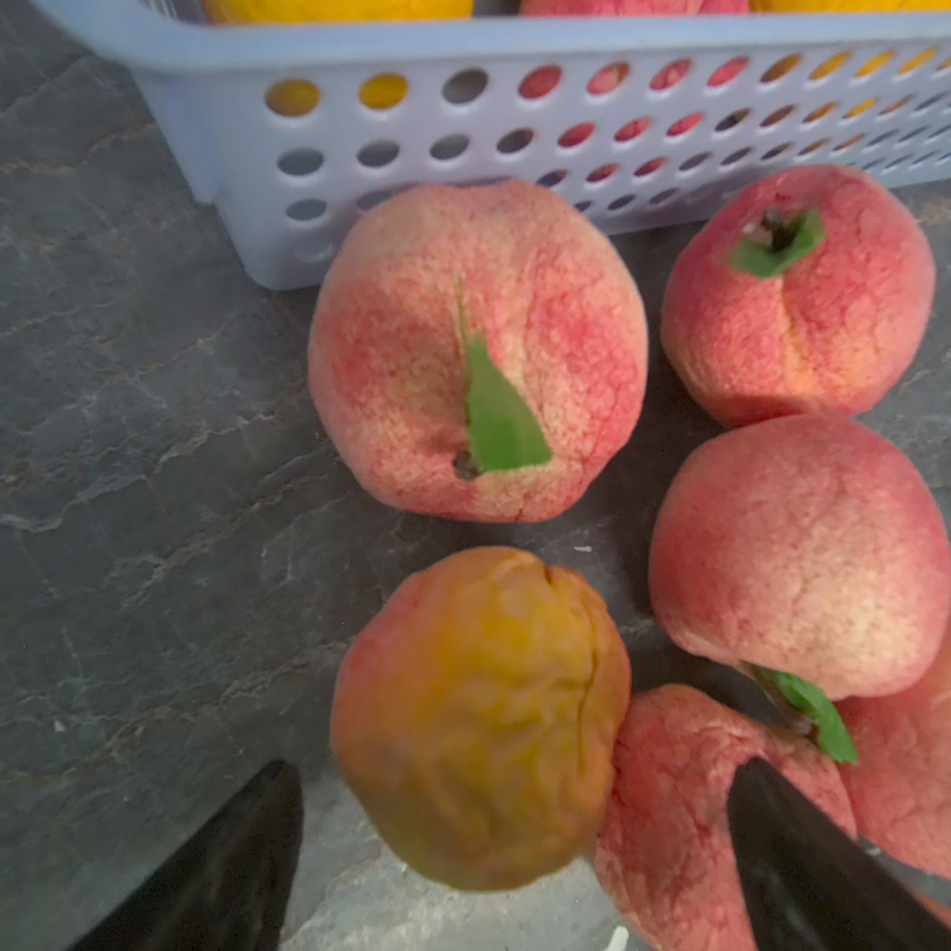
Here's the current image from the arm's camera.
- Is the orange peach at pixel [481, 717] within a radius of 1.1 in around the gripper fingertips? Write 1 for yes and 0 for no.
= 1
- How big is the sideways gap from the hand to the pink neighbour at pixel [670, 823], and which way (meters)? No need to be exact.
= 0.03 to the right
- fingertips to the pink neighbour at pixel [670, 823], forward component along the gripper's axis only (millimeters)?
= 8
